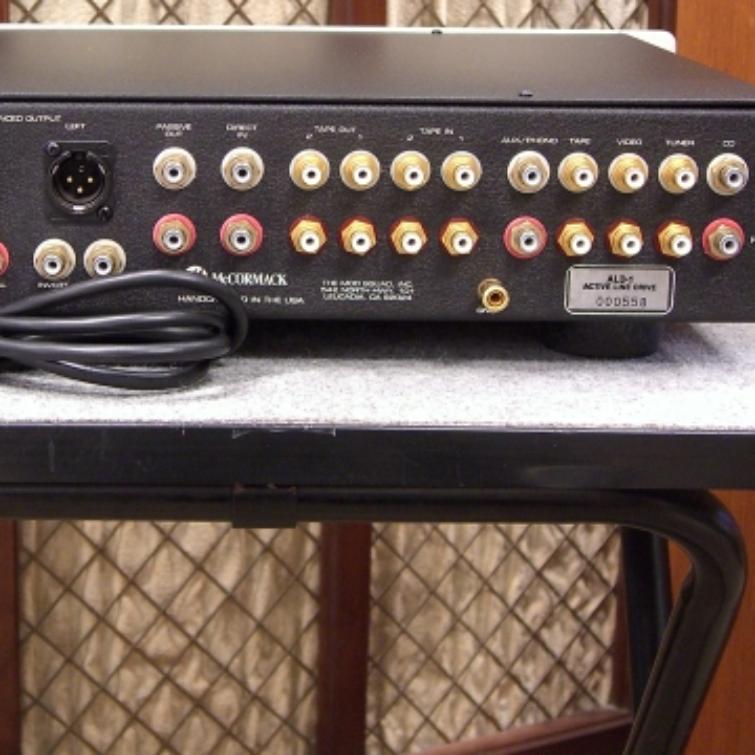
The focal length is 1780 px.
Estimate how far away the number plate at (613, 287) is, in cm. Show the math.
Edge pixels: (564, 289), (673, 290)
Real size ~ 4.2 cm
Size in the image = sqrt((673 - 564)**2 + (290 - 289)**2) = 109 px
Distance = focal length * real size / size in the image = 1780 * 4.2 / 109 = 68.6 cm
